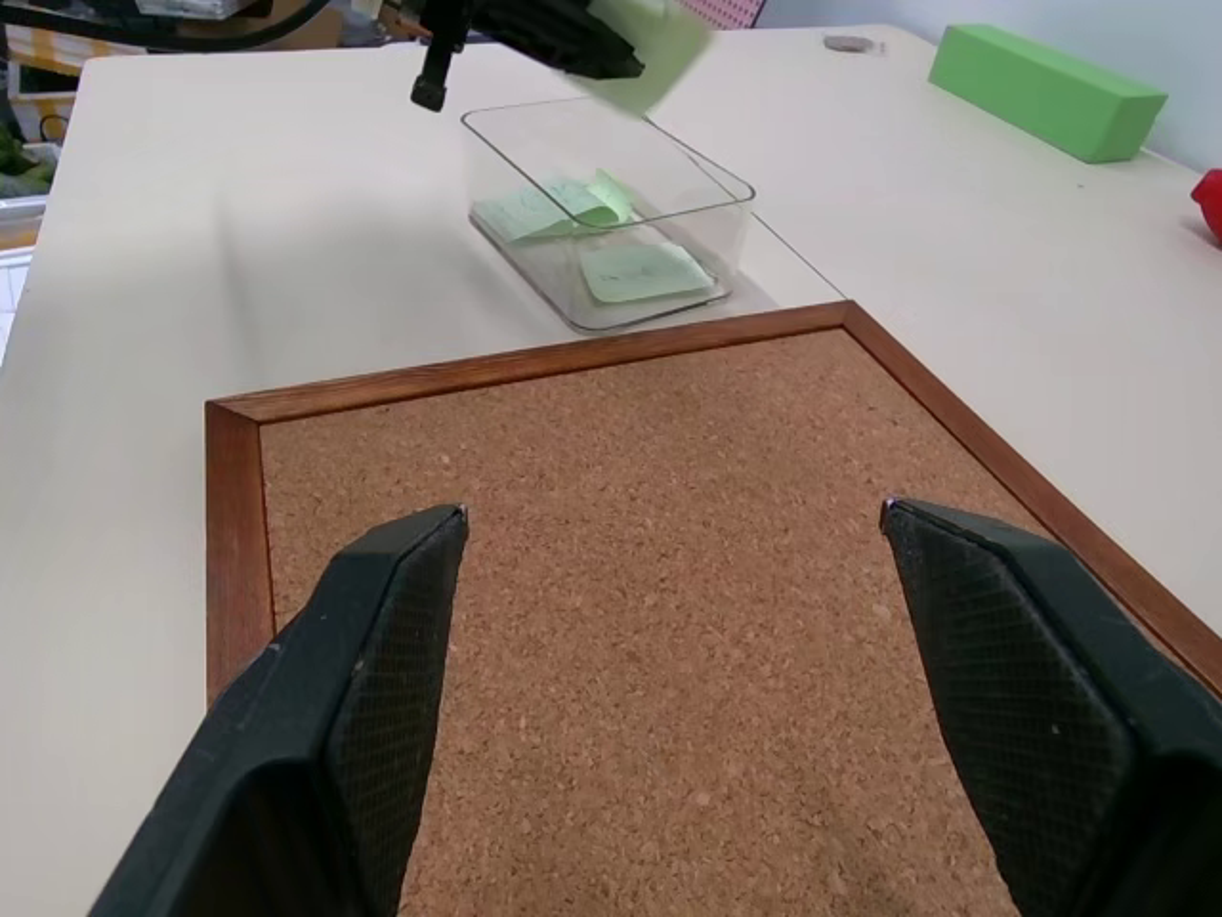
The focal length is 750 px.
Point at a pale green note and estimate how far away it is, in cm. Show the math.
Pixel: (621, 272)
Edge pixels: (587, 279), (696, 262)
Size in pixels = sqrt((696 - 587)^2 + (279 - 262)^2) = 110 px
Actual size ≈ 5.8 cm
Depth = focal length * actual size / size in pixels = 750 * 5.8 / 110 = 39.5 cm
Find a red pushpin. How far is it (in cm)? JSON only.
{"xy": [1207, 195], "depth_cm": 47.1}
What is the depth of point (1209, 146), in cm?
56.8
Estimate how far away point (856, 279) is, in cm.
40.5
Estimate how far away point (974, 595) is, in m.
0.078
